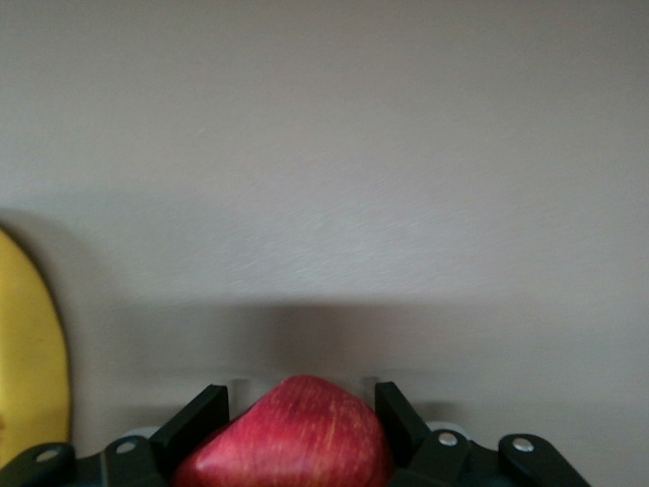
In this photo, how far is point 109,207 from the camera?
0.564 feet

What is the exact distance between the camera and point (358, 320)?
0.165 meters

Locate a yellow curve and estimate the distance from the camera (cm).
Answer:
[30, 355], 14.3 cm

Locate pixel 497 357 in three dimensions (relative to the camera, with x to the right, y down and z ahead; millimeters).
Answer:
(70, 46, 162)

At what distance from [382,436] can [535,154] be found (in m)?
0.134

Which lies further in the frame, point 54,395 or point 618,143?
point 618,143

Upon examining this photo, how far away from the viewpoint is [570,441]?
0.519 ft

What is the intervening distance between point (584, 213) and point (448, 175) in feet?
0.199

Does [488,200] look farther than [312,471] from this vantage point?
Yes

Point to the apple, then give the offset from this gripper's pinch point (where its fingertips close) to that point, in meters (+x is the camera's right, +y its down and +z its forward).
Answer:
(289, 437), offset (0.000, -0.013, -0.063)

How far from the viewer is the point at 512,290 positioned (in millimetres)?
165

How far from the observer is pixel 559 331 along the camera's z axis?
16.3 cm

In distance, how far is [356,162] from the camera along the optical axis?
0.172m

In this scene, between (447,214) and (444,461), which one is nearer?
(444,461)

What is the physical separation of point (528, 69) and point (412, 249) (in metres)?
0.098

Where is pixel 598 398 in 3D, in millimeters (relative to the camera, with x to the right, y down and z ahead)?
(111, 62, 160)

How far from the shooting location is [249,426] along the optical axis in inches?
4.11

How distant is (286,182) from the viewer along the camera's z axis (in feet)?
0.563

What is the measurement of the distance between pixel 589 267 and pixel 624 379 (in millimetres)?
48
